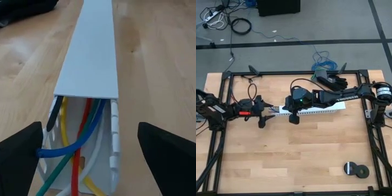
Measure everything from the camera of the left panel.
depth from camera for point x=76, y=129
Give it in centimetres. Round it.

17 centimetres.

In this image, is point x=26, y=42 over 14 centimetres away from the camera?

Yes.

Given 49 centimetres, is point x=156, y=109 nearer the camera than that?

Yes.

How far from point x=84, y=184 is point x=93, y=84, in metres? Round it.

0.08 metres.

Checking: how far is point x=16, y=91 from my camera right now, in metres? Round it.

0.21 metres.

